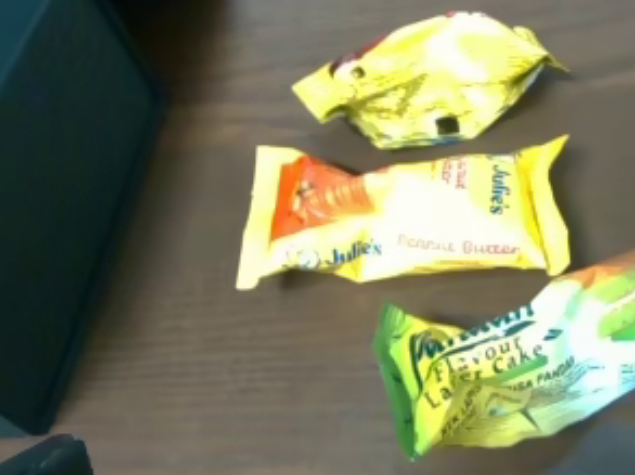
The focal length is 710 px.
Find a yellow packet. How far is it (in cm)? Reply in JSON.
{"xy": [447, 213], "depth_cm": 25.2}
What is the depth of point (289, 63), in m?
0.352
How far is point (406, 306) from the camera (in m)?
0.252
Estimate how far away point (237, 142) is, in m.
0.323
